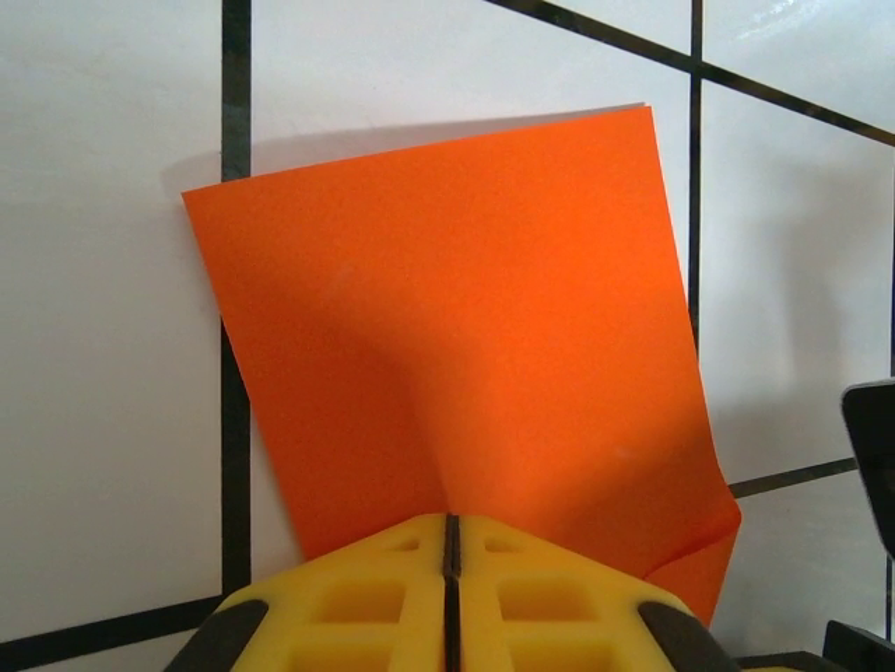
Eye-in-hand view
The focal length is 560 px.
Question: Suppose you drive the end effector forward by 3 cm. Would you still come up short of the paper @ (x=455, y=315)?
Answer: No.

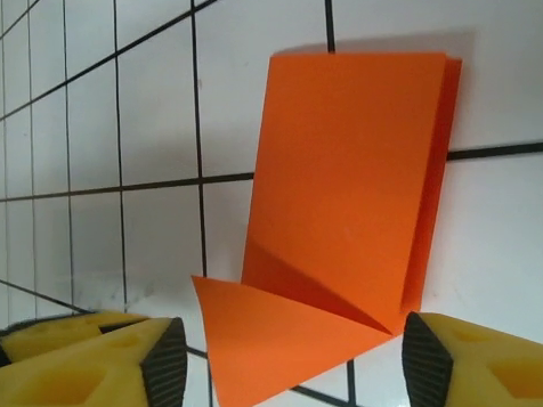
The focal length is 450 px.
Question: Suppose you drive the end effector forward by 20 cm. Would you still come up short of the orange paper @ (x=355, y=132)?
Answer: No.

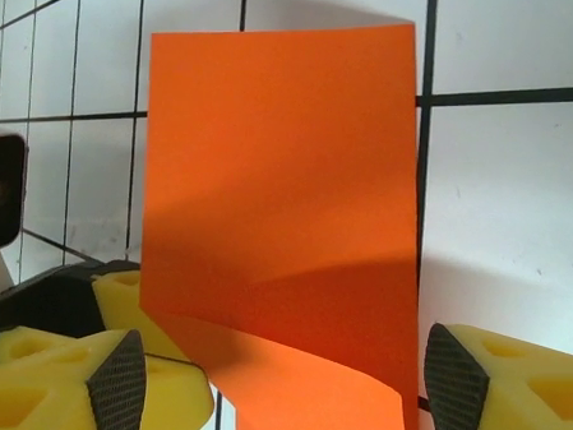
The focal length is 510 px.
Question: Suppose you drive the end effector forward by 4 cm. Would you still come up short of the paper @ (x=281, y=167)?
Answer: Yes.

